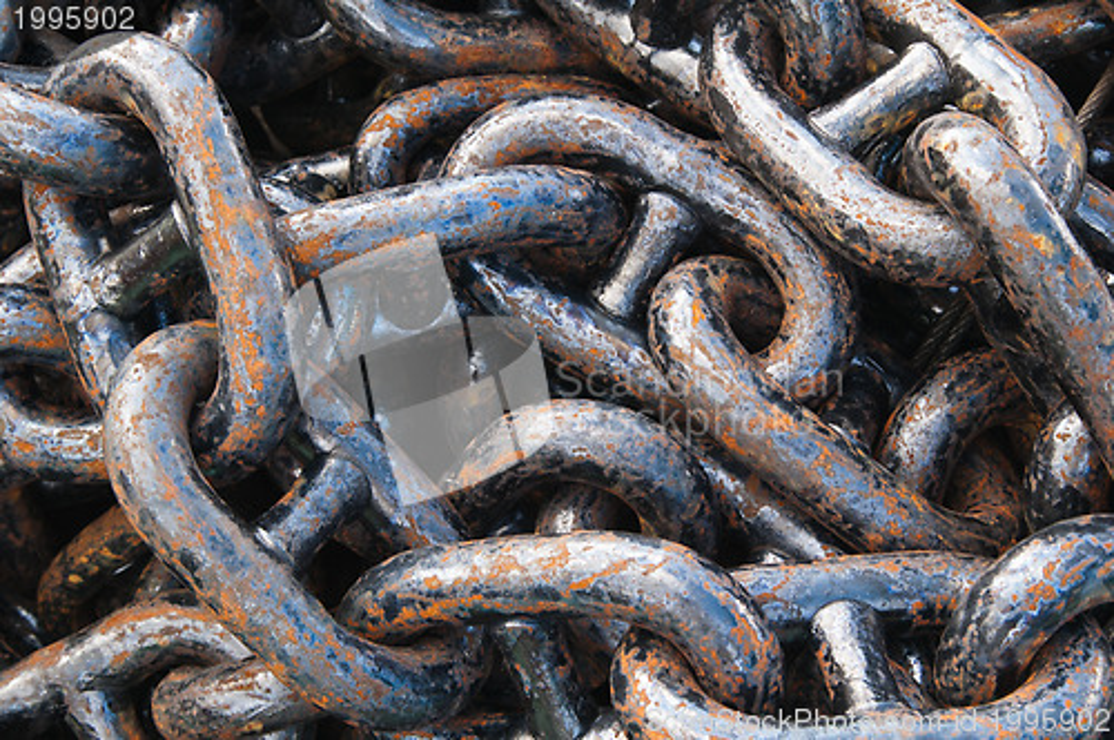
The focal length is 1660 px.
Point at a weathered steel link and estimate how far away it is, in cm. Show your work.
Position in the image: (215, 232)
Edges: (125, 36), (255, 464)
Size in pixels = sqrt((255 - 125)^2 + (464 - 36)^2) = 447 px
Physical size ≈ 28.0 cm
Distance from the camera = focal length * physical size / size in pixels = 1660 * 28.0 / 447 = 104.0 cm
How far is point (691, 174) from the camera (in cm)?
114.5
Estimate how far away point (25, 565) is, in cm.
126.3
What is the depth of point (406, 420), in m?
1.149
